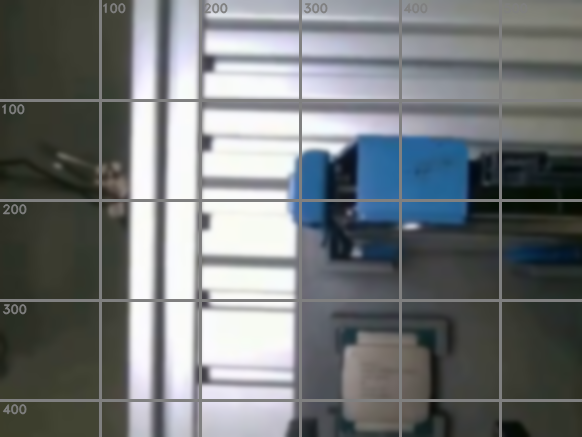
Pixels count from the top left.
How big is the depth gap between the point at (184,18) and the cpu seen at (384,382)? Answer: My estimate is 44 millimeters.
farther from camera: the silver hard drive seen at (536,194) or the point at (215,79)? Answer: Looks like the point at (215,79).
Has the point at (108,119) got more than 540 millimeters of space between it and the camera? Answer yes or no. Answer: Yes
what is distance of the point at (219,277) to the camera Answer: The point at (219,277) sits about 306 millimeters away.
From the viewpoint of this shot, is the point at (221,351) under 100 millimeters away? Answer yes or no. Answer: No
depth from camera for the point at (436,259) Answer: Looks like 282 millimeters.
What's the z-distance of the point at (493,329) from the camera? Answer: Its depth is about 276 millimeters.
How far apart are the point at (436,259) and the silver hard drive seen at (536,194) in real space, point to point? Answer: Best guess: 149 millimeters.
